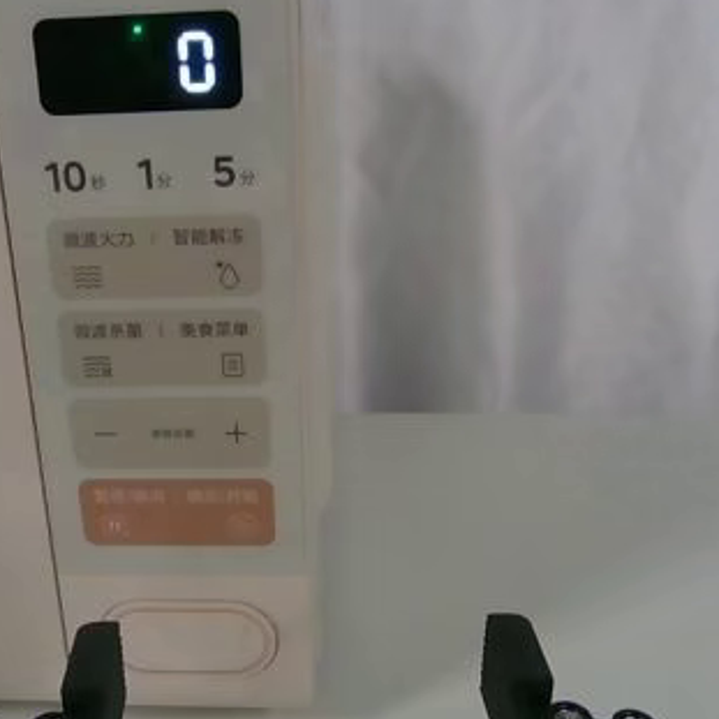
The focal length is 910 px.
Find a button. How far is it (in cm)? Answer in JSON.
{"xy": [172, 636], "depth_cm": 29.2}
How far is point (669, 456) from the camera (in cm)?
47.7
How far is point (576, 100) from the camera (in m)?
0.554
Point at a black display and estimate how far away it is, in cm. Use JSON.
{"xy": [125, 61], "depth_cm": 23.0}
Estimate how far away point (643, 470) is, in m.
0.462
